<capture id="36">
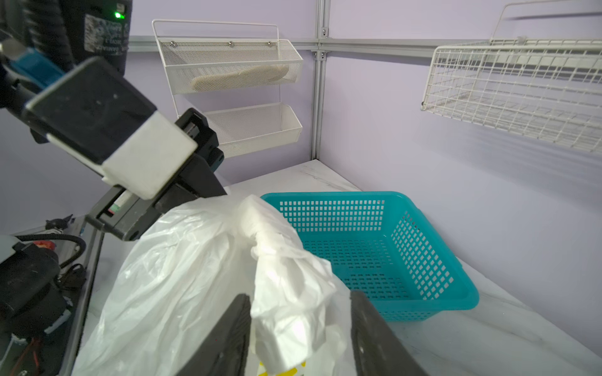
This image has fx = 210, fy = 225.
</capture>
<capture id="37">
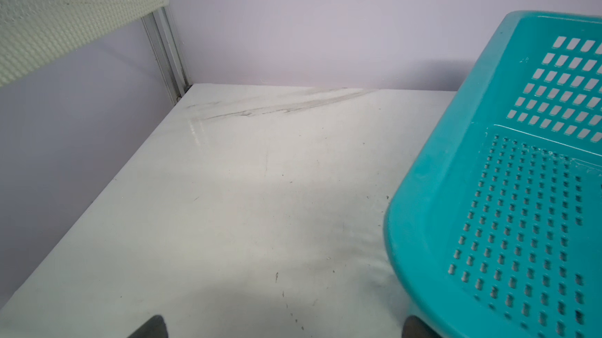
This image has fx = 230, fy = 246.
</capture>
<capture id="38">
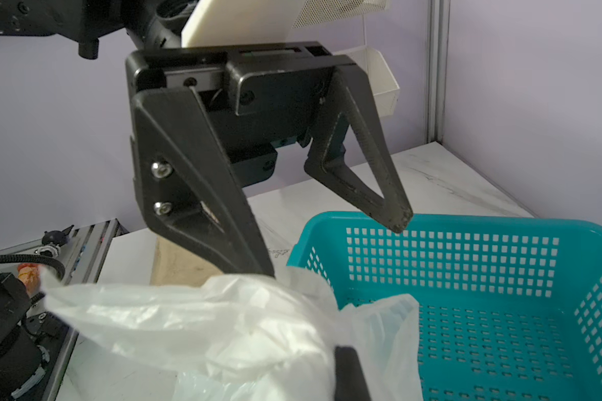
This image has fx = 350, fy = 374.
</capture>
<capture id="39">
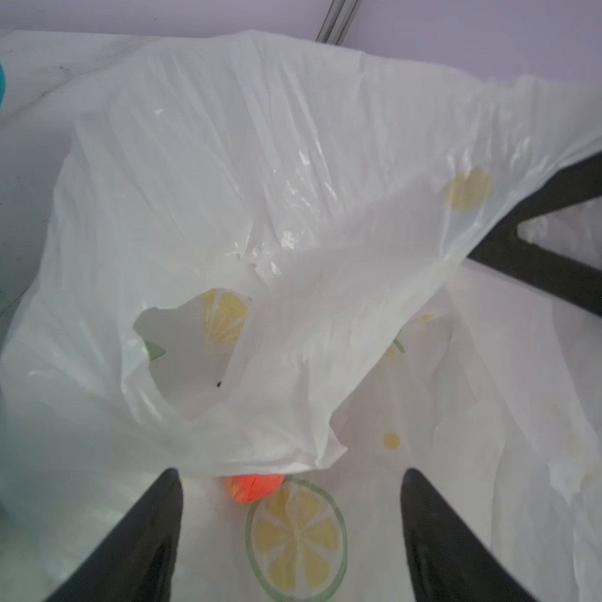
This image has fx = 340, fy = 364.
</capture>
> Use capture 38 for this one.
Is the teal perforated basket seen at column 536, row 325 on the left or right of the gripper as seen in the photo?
Right
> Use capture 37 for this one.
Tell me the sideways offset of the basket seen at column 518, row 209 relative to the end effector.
Right: 207 millimetres
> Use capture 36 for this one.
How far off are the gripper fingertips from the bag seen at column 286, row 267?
15 millimetres
